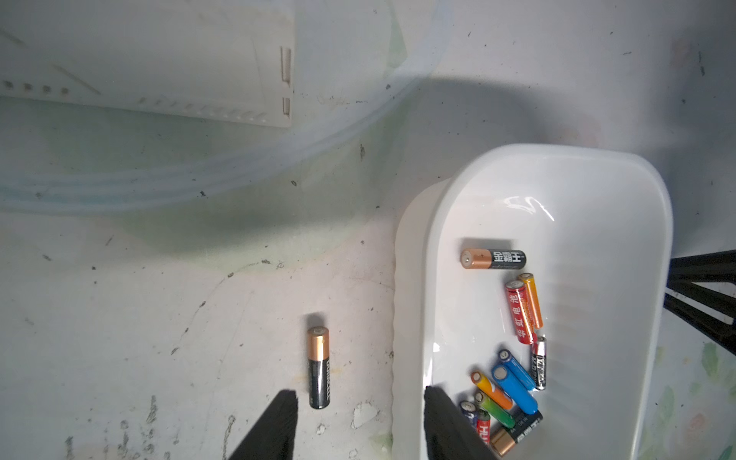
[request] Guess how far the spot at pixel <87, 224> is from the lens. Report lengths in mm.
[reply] 134 millimeters
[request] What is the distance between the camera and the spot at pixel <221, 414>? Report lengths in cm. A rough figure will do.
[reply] 16 centimeters
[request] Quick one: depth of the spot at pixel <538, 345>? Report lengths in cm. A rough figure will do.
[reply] 21 centimeters
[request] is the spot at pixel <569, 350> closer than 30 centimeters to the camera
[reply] yes
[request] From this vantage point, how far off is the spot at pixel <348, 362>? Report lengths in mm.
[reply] 182 millimeters
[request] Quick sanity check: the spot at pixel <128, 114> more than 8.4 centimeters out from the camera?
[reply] yes
